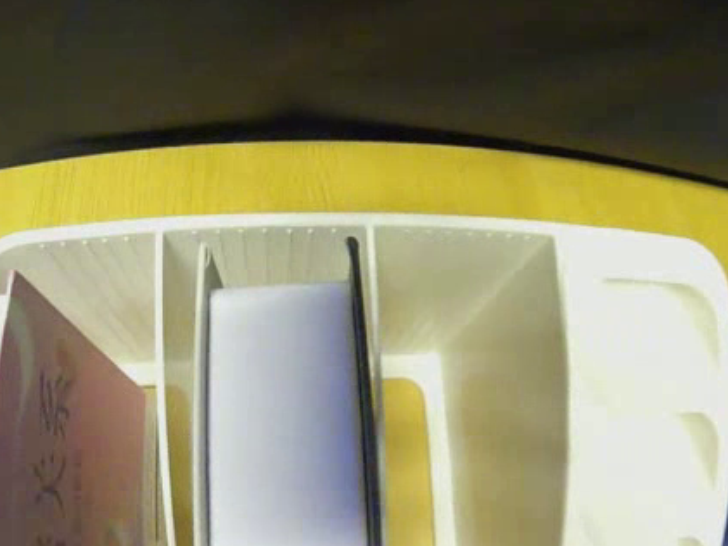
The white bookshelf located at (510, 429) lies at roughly 28 cm from the camera.
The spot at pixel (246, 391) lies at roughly 11 cm from the camera.
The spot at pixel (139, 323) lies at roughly 30 cm from the camera.
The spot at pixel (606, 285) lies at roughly 25 cm from the camera.
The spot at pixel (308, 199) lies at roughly 46 cm from the camera.
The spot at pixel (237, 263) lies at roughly 24 cm from the camera.
